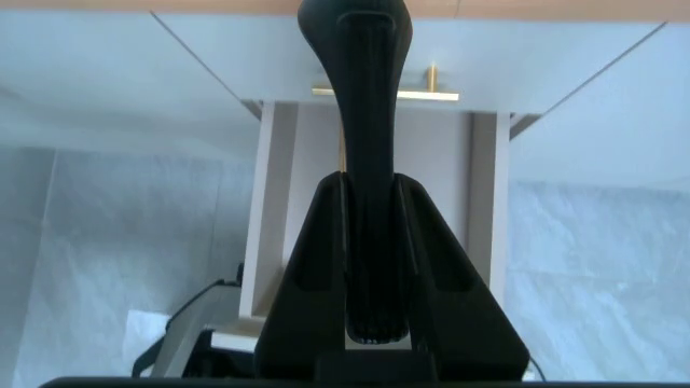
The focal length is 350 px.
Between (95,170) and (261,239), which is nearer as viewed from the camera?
(261,239)

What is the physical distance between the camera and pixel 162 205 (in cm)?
112.0

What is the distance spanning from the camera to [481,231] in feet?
1.786

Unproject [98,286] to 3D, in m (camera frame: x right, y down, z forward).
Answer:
(-0.781, 0.293, 1.128)

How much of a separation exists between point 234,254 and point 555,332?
0.939 metres

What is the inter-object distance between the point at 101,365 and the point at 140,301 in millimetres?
242

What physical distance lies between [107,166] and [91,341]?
1.840 ft

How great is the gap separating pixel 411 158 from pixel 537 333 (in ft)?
2.234

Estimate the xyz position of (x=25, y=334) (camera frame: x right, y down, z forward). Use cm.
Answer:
(-102.9, 45.4, 114.7)

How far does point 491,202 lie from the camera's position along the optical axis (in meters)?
0.511

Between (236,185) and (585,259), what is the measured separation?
1.021m

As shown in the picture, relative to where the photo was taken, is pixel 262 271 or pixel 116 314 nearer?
pixel 262 271

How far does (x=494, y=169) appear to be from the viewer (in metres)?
0.512

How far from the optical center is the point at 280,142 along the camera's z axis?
1.863 feet

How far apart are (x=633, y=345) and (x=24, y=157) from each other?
1790mm

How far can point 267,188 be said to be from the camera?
1.745ft

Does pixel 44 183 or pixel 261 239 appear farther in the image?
pixel 44 183

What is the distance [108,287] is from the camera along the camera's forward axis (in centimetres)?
112.5

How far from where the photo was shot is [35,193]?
1.090 metres

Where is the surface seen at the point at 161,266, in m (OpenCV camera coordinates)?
(-0.570, 0.227, 1.110)

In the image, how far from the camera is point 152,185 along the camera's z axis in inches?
44.32
